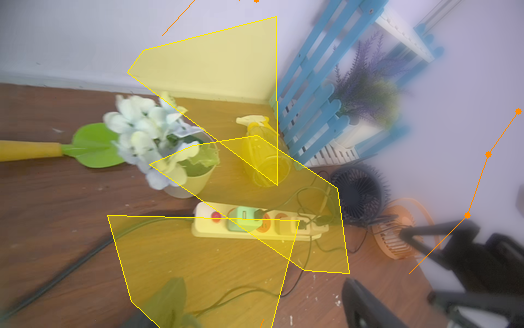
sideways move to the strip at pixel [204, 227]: left by 0.087 meters
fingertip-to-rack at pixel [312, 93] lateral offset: right by 0.113 meters
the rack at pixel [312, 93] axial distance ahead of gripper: 0.381 meters
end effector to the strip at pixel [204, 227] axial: 0.152 meters
